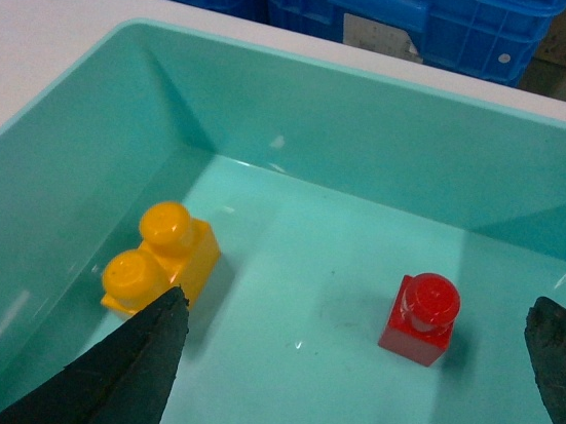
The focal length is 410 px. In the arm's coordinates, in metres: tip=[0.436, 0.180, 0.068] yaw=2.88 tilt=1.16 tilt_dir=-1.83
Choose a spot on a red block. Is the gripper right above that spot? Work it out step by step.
Red block: pixel (422, 319)
Spot straight below the gripper: (334, 417)
Offset right in the image: about 0.039 m
Offset up in the image: about 0.032 m
Image right, in the arm's axes = (cos(yaw), sin(yaw)) = (cos(2.88), sin(2.88)) = (-0.966, 0.259)
Image up, in the arm's axes = (-sin(yaw), cos(yaw)) = (-0.259, -0.966)
Move = offset right * image right + offset up * image up = 0.039 * (-0.966, 0.259) + 0.032 * (-0.259, -0.966) = (-0.046, -0.021) m
Target = tip + move = (0.436, 0.180) + (-0.046, -0.021) = (0.390, 0.159) m
Length of the move = sqrt((-0.046)^2 + (-0.021)^2) = 0.051 m
Lined up (within 0.02 m)? 0.051 >= 0.02, so no
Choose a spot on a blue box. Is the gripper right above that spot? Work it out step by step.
Blue box: pixel (380, 3)
Spot straight below the gripper: (334, 417)
Offset right in the image: about 0.045 m
Offset up in the image: about 0.360 m
Image right, in the arm's axes = (cos(yaw), sin(yaw)) = (cos(2.88), sin(2.88)) = (-0.966, 0.259)
Image up, in the arm's axes = (-sin(yaw), cos(yaw)) = (-0.259, -0.966)
Move = offset right * image right + offset up * image up = 0.045 * (-0.966, 0.259) + 0.360 * (-0.259, -0.966) = (-0.137, -0.336) m
Target = tip + move = (0.436, 0.180) + (-0.137, -0.336) = (0.299, -0.156) m
Length of the move = sqrt((-0.137)^2 + (-0.336)^2) = 0.363 m
Lined up (within 0.02 m)? 0.363 >= 0.02, so no
